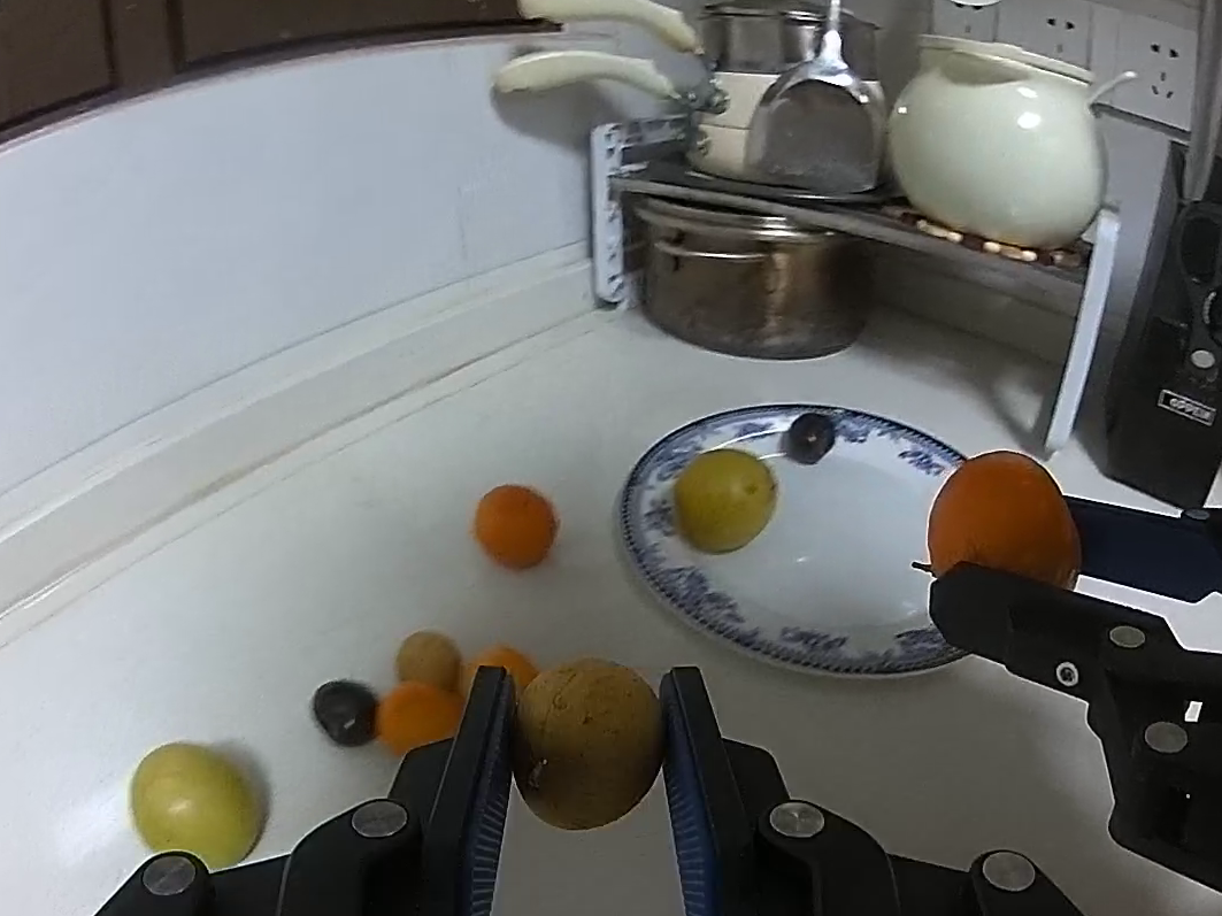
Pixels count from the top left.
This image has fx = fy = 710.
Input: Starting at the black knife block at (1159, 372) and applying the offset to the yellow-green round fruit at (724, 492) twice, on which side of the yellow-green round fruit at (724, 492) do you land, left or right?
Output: left
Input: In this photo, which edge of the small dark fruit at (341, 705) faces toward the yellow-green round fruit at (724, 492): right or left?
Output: right
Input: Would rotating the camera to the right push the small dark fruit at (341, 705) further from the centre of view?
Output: yes
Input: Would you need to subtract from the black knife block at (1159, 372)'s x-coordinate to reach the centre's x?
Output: yes
